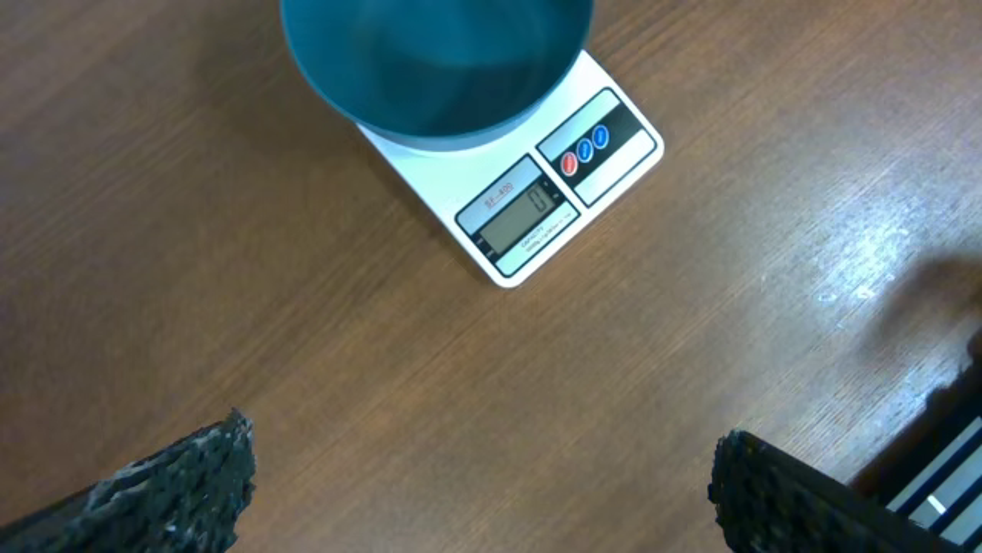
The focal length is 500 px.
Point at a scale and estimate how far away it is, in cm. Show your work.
Location: (516, 191)
Endpoints: (433, 213), (601, 67)
Size in the image = sqrt((601 - 433)^2 + (213 - 67)^2) = 223 px
Actual size: about 15.4 cm
Depth = focal length * actual size / size in the image = 500 * 15.4 / 223 = 34.5 cm
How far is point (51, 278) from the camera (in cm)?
35.2
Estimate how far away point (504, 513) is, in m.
0.33
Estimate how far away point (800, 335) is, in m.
0.34
